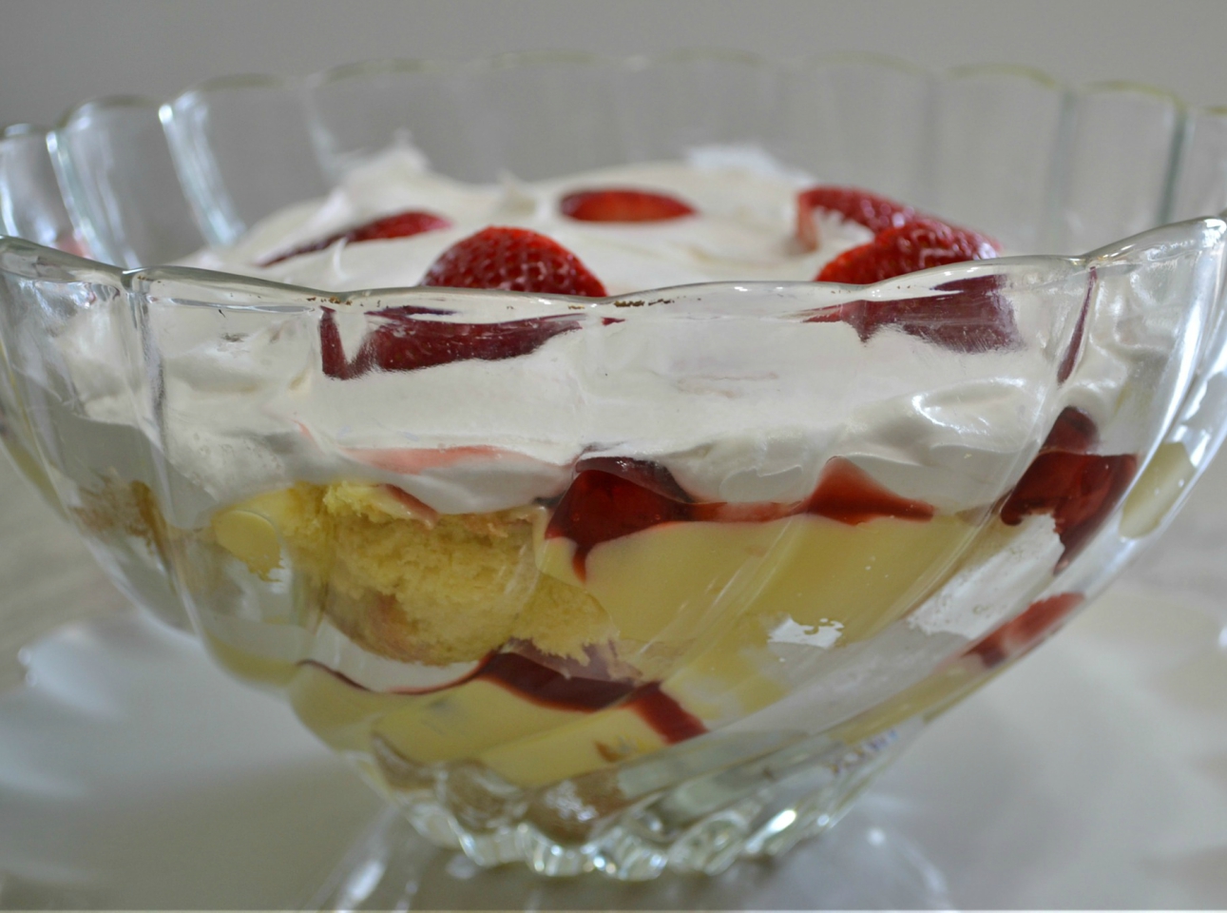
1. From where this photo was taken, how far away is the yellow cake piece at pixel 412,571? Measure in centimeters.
33.5 cm
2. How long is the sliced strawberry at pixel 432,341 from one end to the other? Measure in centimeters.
4.3 cm
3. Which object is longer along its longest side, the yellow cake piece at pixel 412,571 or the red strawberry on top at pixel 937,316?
The yellow cake piece
